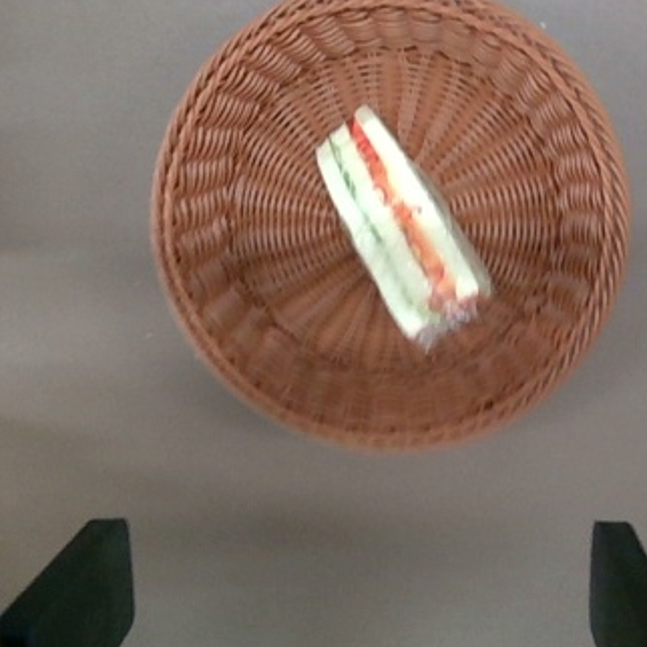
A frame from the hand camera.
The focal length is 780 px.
How far does the hand need to go straight ahead to be even with the sandwich (centimetres)? Number only.

28.5

How far does the hand need to go straight ahead to be even with the basket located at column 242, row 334 (centimetres)? Number only.

35.8

How far should you strafe to line up with the sandwich (centimetres)?

right by 0.1

Left or right of the gripper: the basket?

left

